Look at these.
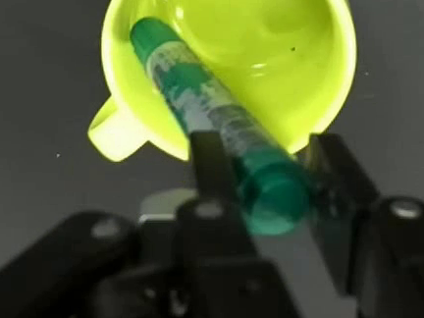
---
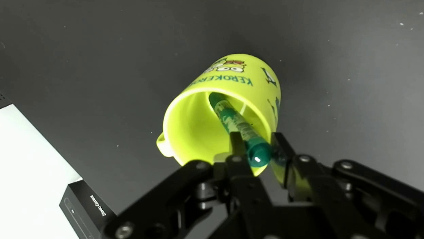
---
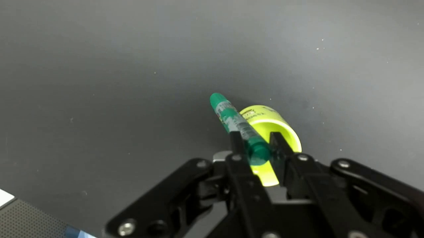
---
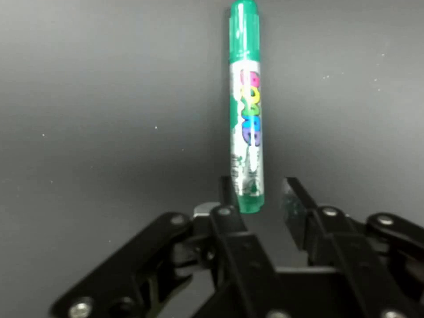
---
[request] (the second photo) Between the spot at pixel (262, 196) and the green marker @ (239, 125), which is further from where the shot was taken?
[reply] My answer is the green marker @ (239, 125).
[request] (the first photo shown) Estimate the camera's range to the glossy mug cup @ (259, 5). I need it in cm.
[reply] Depth: 30.0 centimetres.
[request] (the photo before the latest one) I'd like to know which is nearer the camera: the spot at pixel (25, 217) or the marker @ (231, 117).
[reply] The marker @ (231, 117) is closer to the camera.
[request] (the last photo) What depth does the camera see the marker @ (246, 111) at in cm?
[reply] The depth is 17.5 centimetres.
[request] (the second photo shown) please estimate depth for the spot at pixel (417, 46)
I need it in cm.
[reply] I'd say 20.0 centimetres.
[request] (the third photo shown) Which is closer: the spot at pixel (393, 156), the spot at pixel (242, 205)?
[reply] The spot at pixel (242, 205) is in front.
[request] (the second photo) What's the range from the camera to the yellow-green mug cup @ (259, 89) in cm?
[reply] Looks like 19.1 centimetres.
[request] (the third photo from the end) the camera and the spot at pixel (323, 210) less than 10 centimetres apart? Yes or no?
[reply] yes
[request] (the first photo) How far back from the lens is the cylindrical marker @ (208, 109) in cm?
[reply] It's 19.5 centimetres away.
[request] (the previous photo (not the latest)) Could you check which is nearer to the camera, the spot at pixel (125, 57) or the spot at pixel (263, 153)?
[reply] The spot at pixel (263, 153) is in front.
